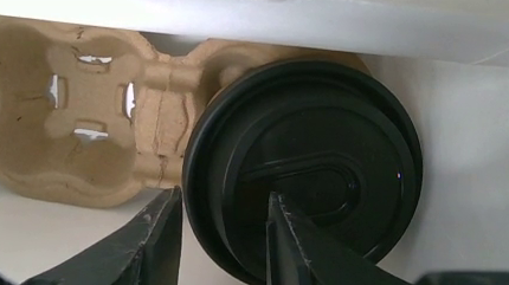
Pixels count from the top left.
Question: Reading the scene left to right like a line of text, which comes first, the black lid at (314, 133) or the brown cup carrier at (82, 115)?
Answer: the brown cup carrier

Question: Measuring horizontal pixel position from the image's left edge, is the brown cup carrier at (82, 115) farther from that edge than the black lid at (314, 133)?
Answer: no

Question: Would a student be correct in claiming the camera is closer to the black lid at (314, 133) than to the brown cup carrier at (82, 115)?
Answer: yes

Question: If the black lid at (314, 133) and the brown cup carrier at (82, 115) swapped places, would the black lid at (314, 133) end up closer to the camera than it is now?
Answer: no

